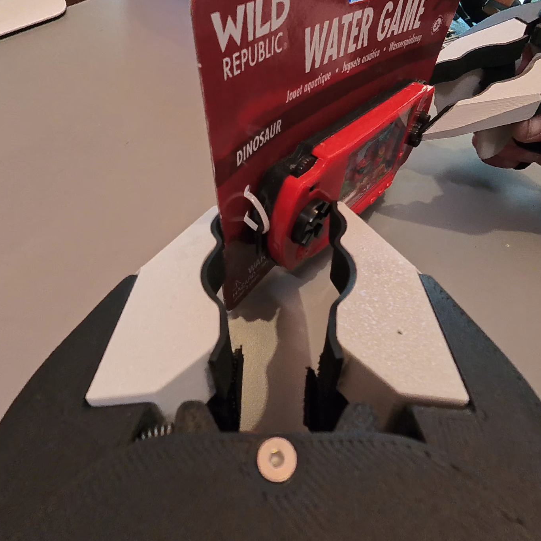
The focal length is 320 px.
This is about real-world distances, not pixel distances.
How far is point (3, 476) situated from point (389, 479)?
0.06 metres

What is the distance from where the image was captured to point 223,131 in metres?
0.09

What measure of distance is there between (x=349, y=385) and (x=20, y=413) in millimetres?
64

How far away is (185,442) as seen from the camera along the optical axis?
0.06 metres

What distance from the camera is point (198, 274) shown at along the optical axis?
0.306 ft

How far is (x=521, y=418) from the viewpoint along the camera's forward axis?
6.0cm

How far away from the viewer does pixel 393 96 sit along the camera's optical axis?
158 mm

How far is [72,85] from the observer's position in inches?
9.16

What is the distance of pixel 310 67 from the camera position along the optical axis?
107 millimetres

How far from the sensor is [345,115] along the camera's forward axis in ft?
0.46

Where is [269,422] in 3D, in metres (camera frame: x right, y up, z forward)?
(0.000, -0.071, 0.161)

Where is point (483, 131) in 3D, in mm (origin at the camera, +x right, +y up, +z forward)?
(143, 95, 199)

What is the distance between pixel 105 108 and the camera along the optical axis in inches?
8.99

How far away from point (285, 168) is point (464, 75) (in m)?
0.19

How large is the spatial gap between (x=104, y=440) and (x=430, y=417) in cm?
5.8

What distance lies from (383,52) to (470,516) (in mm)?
169

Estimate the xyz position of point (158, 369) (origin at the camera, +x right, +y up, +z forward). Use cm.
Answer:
(-2.3, -2.0, 7.0)
